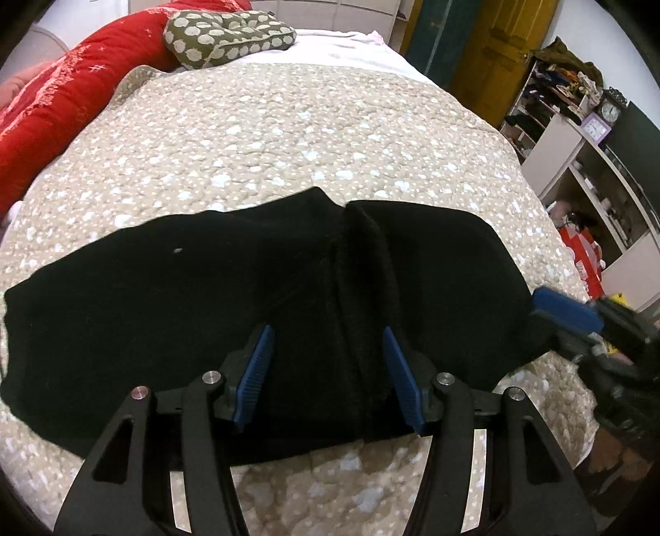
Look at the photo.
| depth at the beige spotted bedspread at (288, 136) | 24.9 cm |
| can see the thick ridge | Yes |
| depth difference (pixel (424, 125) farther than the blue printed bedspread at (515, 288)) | Blue printed bedspread not found |
